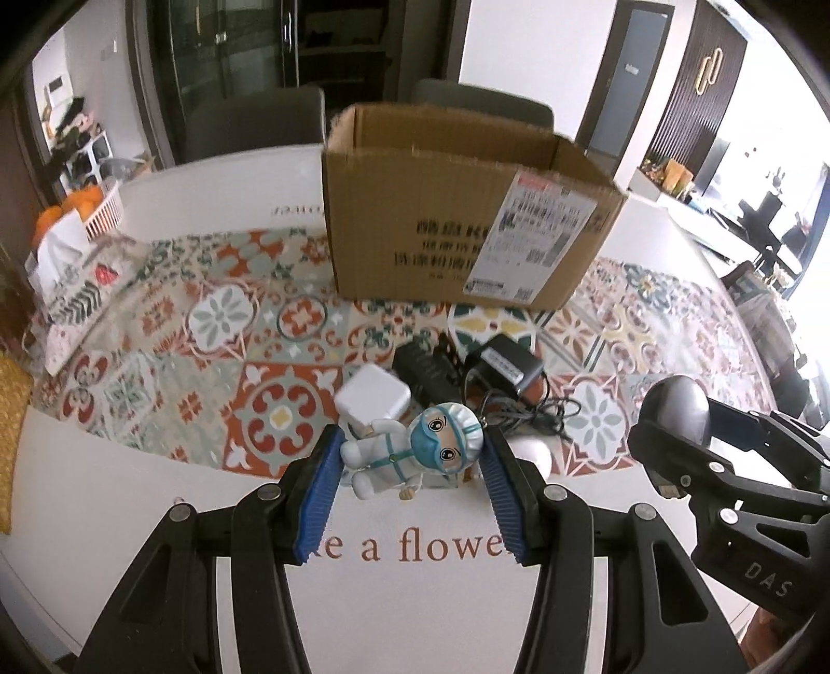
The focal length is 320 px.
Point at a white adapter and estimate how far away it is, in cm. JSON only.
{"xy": [373, 394], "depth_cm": 22.6}
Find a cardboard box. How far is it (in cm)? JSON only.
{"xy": [416, 181], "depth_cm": 19.4}
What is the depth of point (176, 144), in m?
1.08
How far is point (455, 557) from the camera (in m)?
0.19
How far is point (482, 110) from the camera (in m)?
0.59
